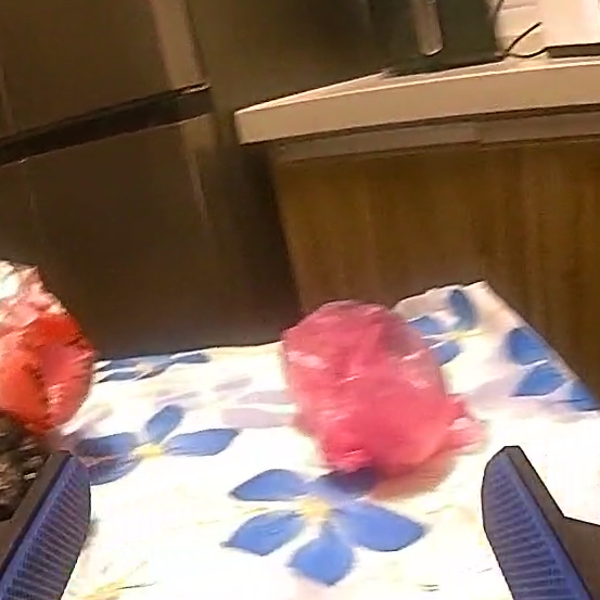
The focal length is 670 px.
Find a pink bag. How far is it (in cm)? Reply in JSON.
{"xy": [368, 387], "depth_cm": 30.7}
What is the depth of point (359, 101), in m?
0.850
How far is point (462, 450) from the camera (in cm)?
33.8
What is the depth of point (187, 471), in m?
0.354
